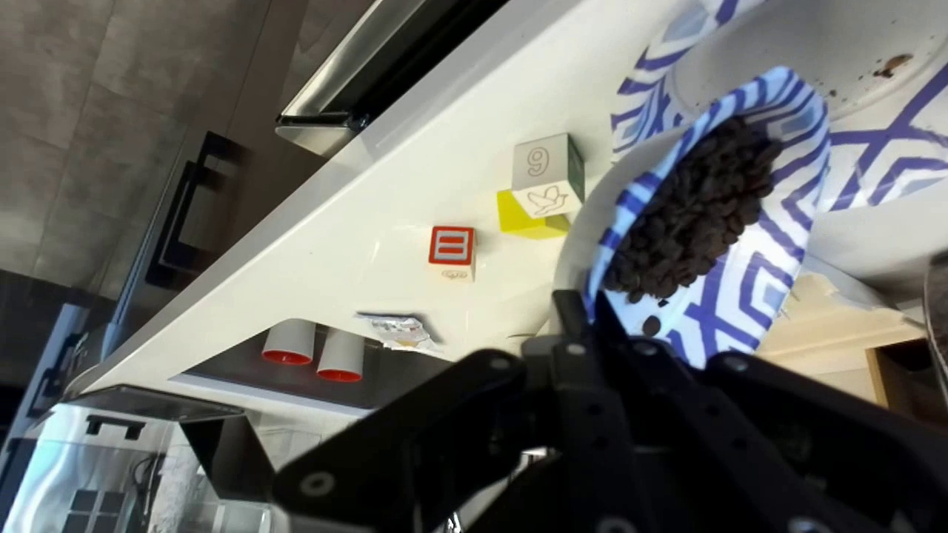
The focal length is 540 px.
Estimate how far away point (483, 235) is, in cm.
38.6
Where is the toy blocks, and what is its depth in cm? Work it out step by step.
Position in the image: (548, 176)
Edges: (540, 139), (553, 215)
Span in pixels = √((553 - 540)² + (215 - 139)²) = 77 px
Actual span ≈ 4.1 cm
Distance from the camera = focal length × actual span / span in pixels = 540 × 4.1 / 77 = 28.8 cm
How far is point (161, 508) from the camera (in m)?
2.07
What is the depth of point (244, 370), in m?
1.06
